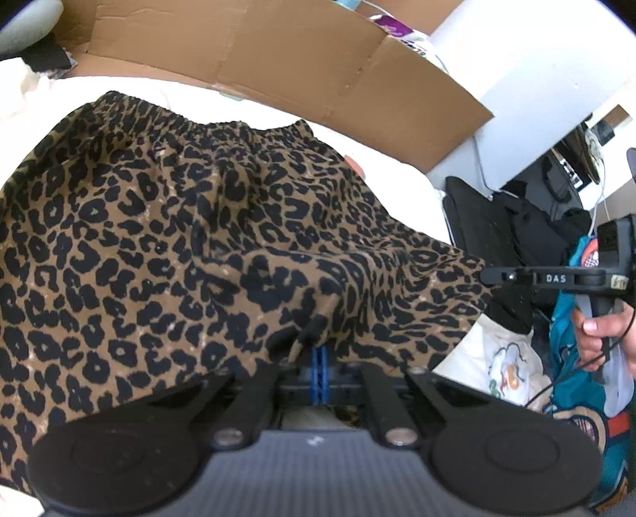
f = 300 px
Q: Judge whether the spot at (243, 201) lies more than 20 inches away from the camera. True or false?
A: False.
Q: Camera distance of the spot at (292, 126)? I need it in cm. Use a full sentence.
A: The spot at (292, 126) has a depth from the camera of 35.3 centimetres.
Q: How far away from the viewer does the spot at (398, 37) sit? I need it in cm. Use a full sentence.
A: The estimated depth of the spot at (398, 37) from the camera is 35.0 centimetres.
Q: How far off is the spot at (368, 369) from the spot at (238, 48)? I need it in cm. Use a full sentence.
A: The distance from the spot at (238, 48) to the spot at (368, 369) is 46.7 centimetres.
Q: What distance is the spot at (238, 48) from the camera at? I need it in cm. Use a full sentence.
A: Along the camera's viewing axis, the spot at (238, 48) is 33.9 centimetres out.
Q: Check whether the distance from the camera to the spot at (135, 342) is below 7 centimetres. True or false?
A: False.
